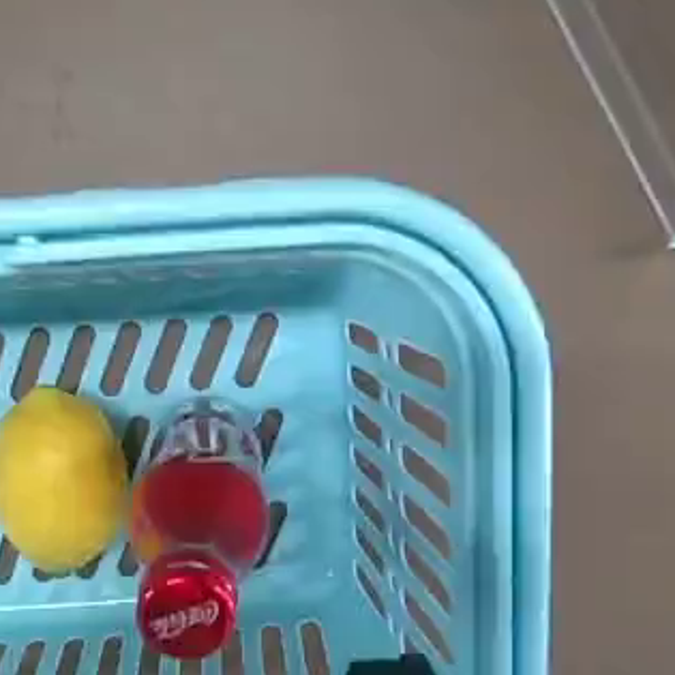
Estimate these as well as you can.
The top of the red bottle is 188 mm above the table.
